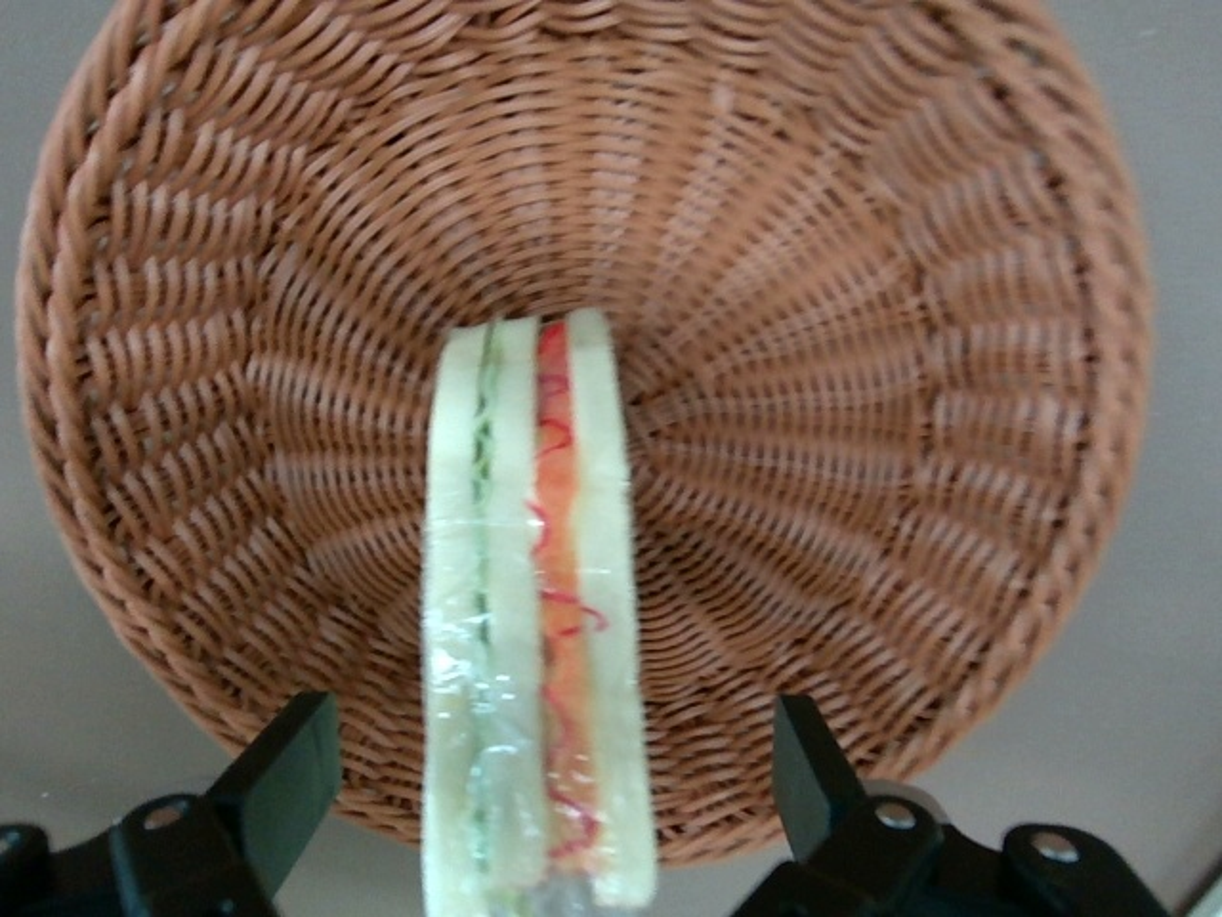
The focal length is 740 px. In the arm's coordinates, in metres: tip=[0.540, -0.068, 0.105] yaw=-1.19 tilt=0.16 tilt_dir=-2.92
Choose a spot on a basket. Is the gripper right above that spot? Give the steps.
Basket: pixel (846, 218)
Going straight down, the gripper lands at: (561, 705)
Error right in the image ~ 0.079 m
Error up in the image ~ 0.102 m
Image right, in the arm's axes = (cos(yaw), sin(yaw)) = (cos(-1.19), sin(-1.19)) = (0.372, -0.928)
Image up, in the arm's axes = (-sin(yaw), cos(yaw)) = (0.928, 0.372)
Move = error right * image right + error up * image up = 0.079 * (0.372, -0.928) + 0.102 * (0.928, 0.372) = (0.124, -0.035) m
Goal = tip + move = (0.540, -0.068) + (0.124, -0.035) = (0.664, -0.103) m
Distance to move = sqrt(0.124**2 + (-0.035)**2) = 0.129 m
Lined up (within 0.02 m)? 0.129 >= 0.02, so no
